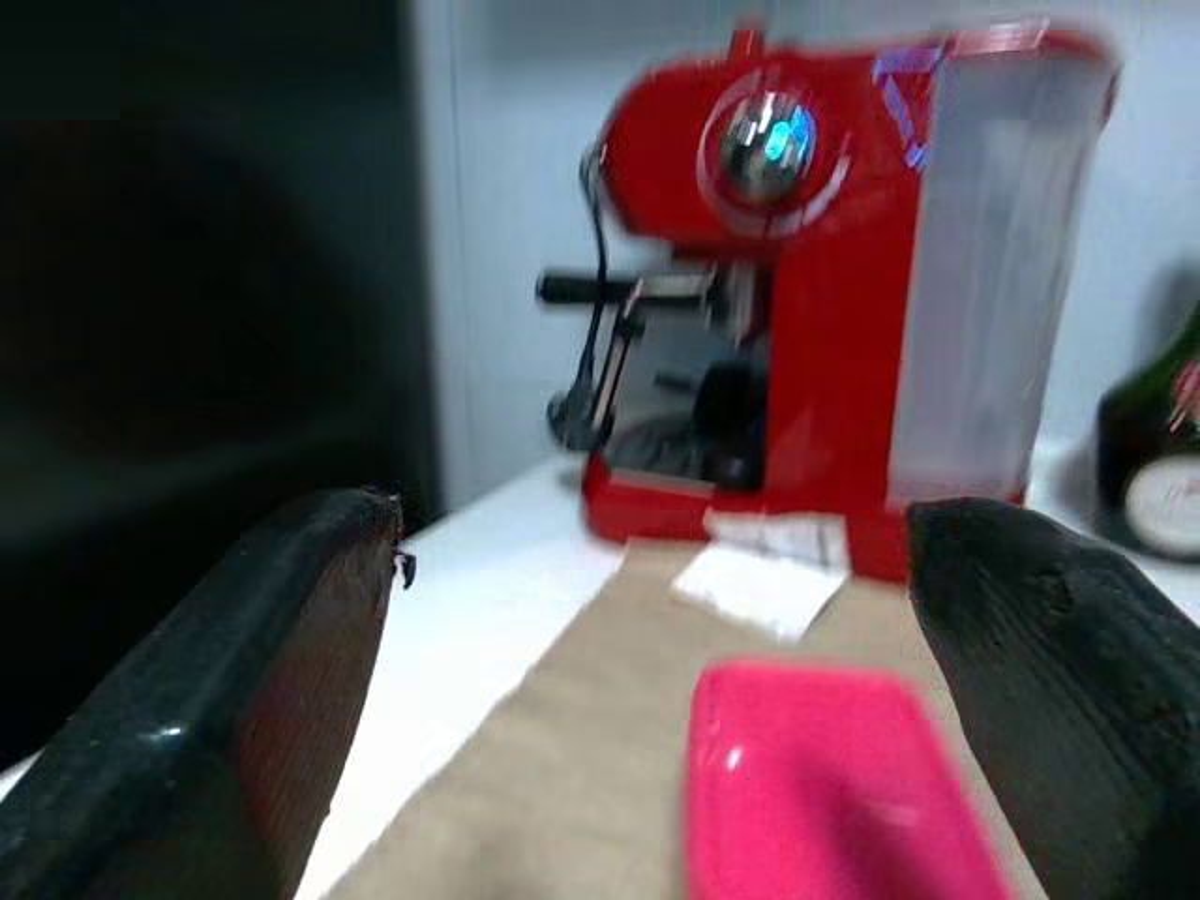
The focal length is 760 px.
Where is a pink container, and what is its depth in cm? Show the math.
Position in the image: (816, 797)
Edges: (685, 780), (959, 780)
Size in pixels = 959 - 685 = 274 px
Physical size: about 6.4 cm
Depth = focal length * physical size / size in pixels = 760 * 6.4 / 274 = 17.8 cm
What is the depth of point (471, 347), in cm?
73.5
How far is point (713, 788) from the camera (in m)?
0.174
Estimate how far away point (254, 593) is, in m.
0.066
